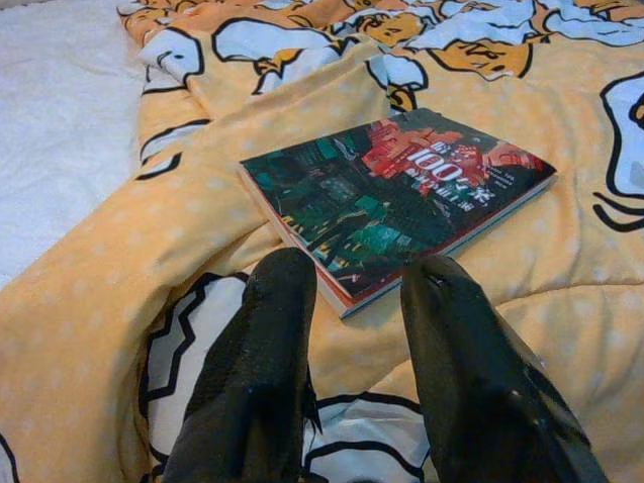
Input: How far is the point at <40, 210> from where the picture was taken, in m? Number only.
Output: 0.378
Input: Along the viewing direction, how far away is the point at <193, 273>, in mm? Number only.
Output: 250
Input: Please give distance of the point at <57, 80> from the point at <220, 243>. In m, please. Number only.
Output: 0.567
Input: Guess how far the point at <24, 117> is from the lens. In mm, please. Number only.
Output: 542
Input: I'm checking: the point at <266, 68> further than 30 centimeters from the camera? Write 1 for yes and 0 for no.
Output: 1
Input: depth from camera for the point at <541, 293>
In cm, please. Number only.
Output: 26.4
